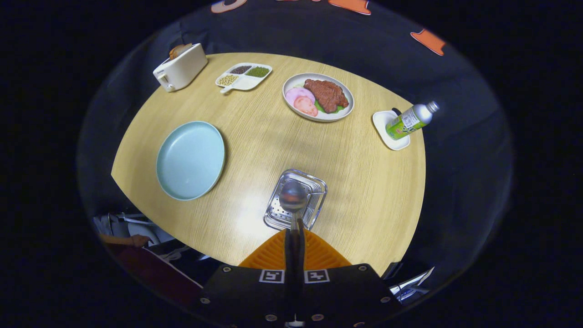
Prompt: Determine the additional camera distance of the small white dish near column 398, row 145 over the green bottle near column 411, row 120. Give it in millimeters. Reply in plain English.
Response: Around 97 millimetres, I think.

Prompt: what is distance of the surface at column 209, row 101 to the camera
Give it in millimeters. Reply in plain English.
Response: I'd say 335 millimetres.

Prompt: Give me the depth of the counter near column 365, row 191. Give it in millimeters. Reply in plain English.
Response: 320 millimetres from the camera.

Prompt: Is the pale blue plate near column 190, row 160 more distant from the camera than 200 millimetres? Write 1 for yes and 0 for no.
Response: 1

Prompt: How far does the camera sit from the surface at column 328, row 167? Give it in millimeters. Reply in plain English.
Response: Approximately 325 millimetres.

